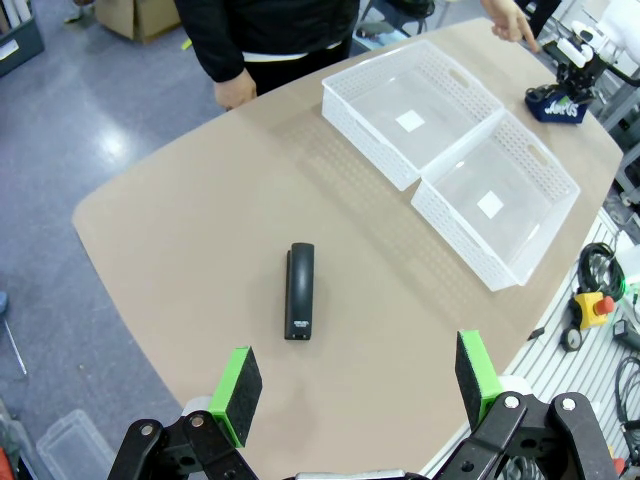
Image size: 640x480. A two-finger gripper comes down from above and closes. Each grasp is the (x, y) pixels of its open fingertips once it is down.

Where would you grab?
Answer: [[279, 293], [318, 294]]

